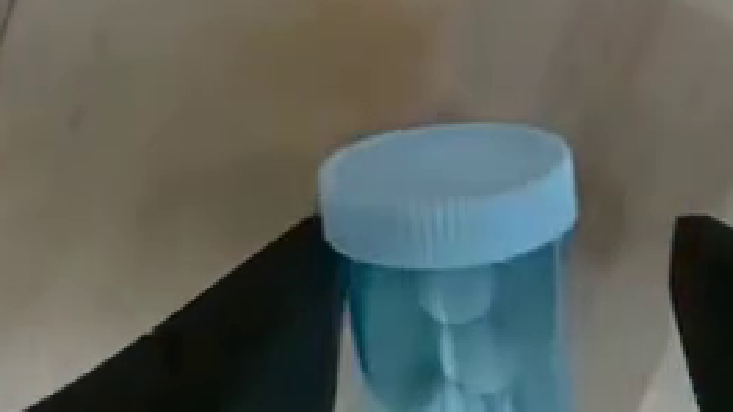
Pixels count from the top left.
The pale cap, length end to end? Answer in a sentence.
Lengthwise, the pale cap comes in at around 2.5cm.
